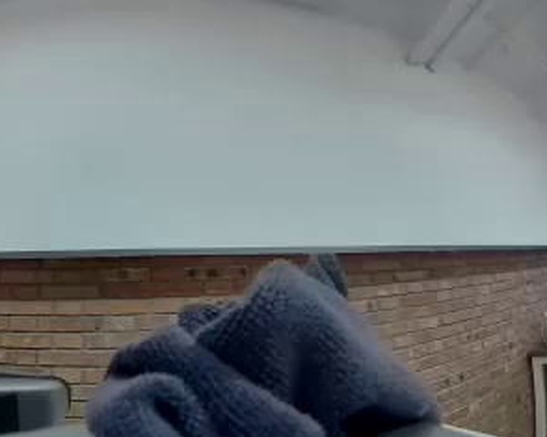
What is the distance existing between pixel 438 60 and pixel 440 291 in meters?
1.65

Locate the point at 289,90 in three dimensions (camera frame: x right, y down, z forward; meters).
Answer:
(0.079, -0.628, 1.333)

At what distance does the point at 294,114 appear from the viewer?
1.27m

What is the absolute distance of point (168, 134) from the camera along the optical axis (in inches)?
41.82

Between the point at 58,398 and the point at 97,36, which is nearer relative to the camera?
the point at 58,398

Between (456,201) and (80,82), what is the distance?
1925mm

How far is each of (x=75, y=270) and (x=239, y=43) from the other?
1.34 metres

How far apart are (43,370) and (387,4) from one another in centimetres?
284.5

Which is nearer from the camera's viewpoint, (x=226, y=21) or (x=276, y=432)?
(x=276, y=432)

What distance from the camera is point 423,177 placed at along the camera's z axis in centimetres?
135.3

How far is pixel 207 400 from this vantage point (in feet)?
0.21

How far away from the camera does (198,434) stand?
0.06m

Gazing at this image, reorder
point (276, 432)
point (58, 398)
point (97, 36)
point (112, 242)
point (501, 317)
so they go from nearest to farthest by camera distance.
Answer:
point (276, 432) < point (58, 398) < point (112, 242) < point (97, 36) < point (501, 317)

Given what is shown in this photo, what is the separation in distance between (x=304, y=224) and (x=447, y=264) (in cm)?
88.9

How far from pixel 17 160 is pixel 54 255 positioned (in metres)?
0.45

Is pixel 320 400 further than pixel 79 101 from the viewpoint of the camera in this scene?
No

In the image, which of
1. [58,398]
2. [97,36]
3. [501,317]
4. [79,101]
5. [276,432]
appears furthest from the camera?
[501,317]

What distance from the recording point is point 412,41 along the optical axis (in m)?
1.98

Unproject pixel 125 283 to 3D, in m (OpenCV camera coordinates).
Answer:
(-0.540, 0.229, 0.929)

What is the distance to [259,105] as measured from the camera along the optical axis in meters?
1.24

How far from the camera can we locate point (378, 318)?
3.702 ft

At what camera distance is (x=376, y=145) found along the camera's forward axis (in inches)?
52.77

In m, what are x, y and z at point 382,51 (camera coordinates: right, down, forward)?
(0.742, -1.161, 1.760)
